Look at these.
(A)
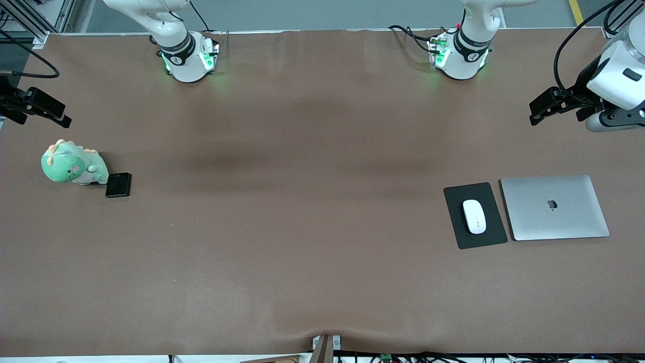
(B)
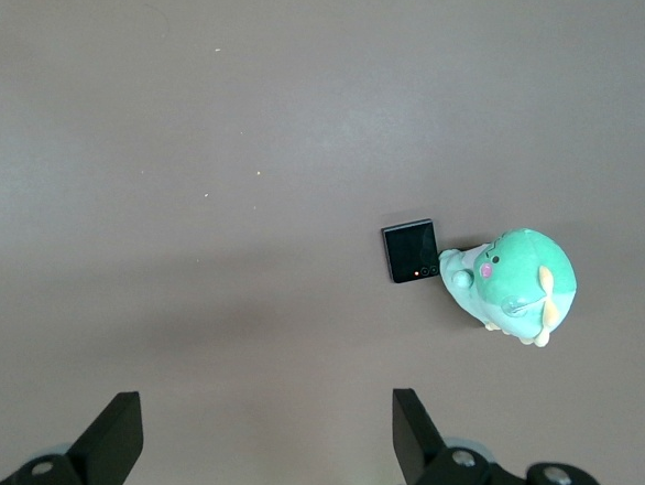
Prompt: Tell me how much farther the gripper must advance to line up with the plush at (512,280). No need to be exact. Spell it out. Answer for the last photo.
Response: two hundred ninety-one millimetres

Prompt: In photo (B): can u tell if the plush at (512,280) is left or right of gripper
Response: right

